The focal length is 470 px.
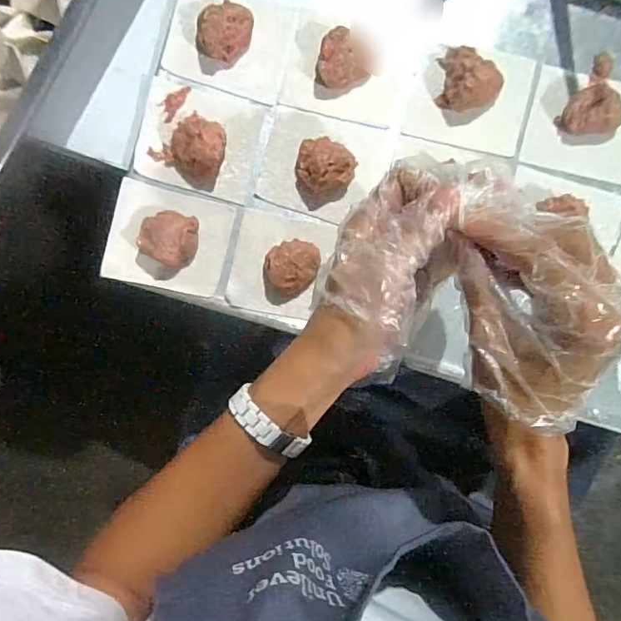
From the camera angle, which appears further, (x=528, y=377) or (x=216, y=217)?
(x=216, y=217)

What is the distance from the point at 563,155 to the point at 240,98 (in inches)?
9.60

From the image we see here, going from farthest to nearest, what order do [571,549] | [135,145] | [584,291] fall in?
[135,145], [571,549], [584,291]

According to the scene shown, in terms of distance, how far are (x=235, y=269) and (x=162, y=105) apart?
0.130m

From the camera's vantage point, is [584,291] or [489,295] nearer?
[584,291]

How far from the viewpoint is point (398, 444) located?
355mm

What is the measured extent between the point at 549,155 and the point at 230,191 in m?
0.240

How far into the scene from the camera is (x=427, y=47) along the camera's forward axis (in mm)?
375

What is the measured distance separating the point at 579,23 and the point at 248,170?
26.5 centimetres

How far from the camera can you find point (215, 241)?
0.356m

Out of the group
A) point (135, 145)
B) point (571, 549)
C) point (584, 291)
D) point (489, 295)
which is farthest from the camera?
point (135, 145)

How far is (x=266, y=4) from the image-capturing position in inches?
14.81

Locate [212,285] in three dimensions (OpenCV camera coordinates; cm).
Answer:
(-7.3, -1.5, 35.2)

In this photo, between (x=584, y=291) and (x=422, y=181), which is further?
(x=422, y=181)

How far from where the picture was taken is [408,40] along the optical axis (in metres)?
0.376

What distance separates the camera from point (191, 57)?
1.206ft

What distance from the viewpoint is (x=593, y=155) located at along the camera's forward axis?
0.375 m

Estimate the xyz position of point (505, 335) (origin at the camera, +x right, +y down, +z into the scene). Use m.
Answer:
(0.094, 0.014, 0.233)

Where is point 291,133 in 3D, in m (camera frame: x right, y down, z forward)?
(-0.015, -0.127, 0.367)

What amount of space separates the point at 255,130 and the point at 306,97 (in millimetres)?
44

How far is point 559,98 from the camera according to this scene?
0.376 metres

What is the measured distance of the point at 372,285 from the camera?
240 millimetres

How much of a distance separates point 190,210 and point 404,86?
18.3 cm
